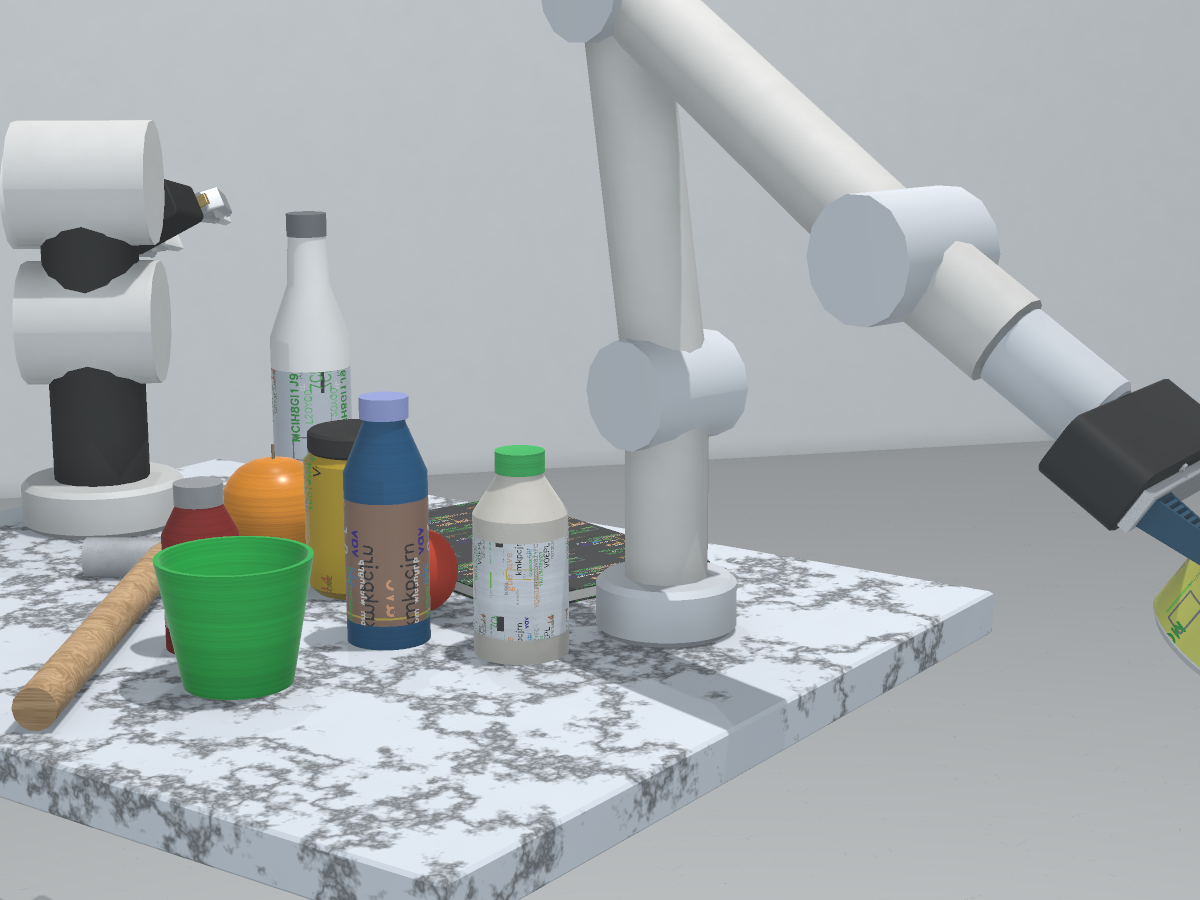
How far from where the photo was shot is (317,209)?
478.1 centimetres

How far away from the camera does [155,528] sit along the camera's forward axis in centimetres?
153.6

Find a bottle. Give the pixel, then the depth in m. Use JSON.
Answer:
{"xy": [386, 530], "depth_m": 1.241}

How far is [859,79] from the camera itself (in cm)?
502.8

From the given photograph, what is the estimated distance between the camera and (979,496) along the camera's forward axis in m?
4.743

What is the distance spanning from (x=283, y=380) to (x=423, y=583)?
345 mm

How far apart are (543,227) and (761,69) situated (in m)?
3.799

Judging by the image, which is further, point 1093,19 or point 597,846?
point 1093,19

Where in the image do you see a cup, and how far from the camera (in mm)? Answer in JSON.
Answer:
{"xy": [235, 613], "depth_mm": 1148}

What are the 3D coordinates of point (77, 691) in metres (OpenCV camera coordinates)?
(-0.292, 0.135, 1.156)

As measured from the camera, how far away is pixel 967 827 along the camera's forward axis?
2.835 metres

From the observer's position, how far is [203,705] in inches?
45.61

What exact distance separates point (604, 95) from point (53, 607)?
490 mm

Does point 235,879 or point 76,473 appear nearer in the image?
point 76,473

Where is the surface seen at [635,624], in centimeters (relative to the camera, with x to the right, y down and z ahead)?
(2.2, 10.6, 125.9)

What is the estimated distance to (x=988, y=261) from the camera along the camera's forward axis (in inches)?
40.73

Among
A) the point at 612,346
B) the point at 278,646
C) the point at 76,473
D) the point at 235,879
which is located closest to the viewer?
the point at 278,646

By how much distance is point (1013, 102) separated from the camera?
202.15 inches

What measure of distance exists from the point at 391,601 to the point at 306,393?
13.40 inches
